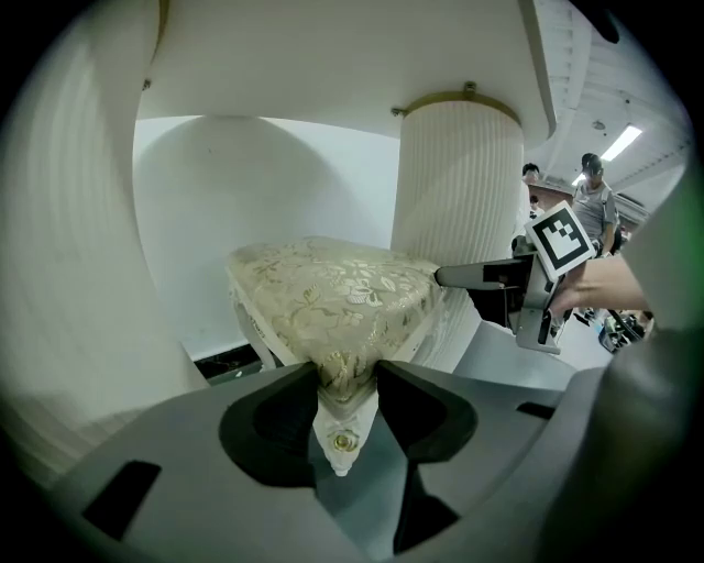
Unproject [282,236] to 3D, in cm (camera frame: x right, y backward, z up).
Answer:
(-16.0, -36.1, 10.3)

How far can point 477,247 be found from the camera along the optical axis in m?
0.244

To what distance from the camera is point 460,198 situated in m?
0.229

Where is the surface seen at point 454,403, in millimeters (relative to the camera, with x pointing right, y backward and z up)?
(38, -47, -45)

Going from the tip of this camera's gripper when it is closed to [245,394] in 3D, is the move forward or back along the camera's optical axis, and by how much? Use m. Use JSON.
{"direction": "back", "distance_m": 0.056}

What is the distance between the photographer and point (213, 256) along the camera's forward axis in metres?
0.277

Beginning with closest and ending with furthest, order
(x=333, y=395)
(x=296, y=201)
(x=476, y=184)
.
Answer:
(x=333, y=395) → (x=476, y=184) → (x=296, y=201)

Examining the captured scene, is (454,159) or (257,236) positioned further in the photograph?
(257,236)

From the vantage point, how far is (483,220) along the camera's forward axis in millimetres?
223

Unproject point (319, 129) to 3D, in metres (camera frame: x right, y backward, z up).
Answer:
(-0.076, -0.310, 0.365)

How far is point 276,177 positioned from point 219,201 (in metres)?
0.128

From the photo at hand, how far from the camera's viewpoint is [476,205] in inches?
8.59

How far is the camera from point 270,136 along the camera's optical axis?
258 mm

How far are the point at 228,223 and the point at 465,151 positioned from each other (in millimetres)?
443

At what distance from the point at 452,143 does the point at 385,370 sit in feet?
1.076

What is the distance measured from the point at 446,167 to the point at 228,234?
16.62 inches

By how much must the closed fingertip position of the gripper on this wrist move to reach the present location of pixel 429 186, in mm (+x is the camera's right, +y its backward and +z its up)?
(131, -145, 222)

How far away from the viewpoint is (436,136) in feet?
0.689

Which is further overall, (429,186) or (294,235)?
(294,235)

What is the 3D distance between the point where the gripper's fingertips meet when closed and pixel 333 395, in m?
0.032

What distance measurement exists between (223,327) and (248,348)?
3.32 inches

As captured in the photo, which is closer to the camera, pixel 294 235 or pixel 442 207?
pixel 442 207

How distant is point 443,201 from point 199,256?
466 millimetres

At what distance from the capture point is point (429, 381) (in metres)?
0.065

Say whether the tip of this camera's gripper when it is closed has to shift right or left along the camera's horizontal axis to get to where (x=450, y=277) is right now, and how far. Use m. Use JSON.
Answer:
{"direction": "right", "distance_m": 0.129}

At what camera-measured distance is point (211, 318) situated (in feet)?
0.998

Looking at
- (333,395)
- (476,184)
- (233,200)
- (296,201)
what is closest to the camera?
(333,395)
